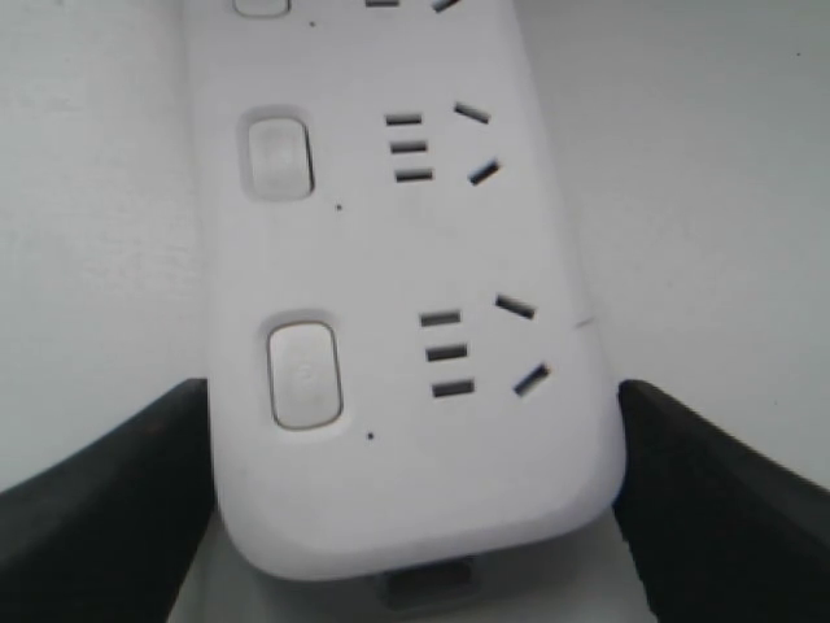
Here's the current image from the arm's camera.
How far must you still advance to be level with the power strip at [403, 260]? 0.7 centimetres
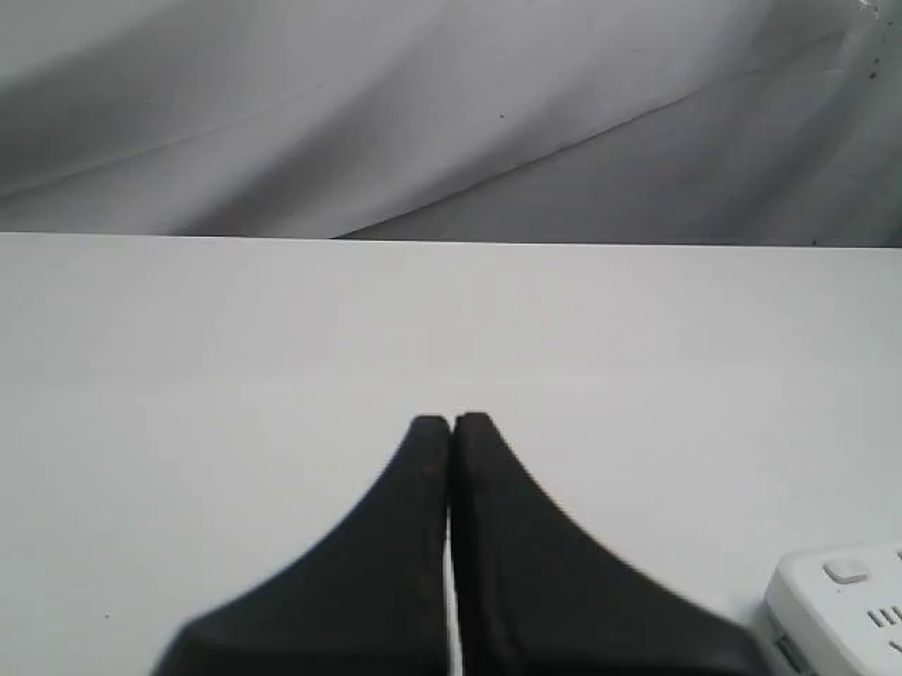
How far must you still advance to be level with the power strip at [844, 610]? 12.6 centimetres
